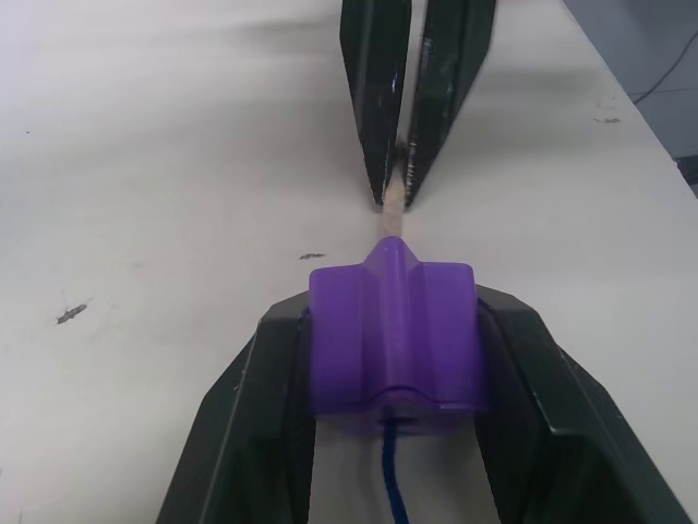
Operator: Which is more close to camera, the surface at (67,336) or the purple block located at (395,329)?
Robot: The closer one is the purple block located at (395,329).
Operator: Which is more close to camera, the surface at (501,242) or the surface at (476,424)?
Robot: The closer one is the surface at (476,424).
Operator: Estimate the camera's range to the surface at (359,442).
Robot: Around 86mm.
Operator: Find the depth of the surface at (392,414).
Robot: It's 72mm away.
Operator: Could you work out the distance between the purple block located at (395,329) and the surface at (374,252)?
Robot: Looks like 17mm.
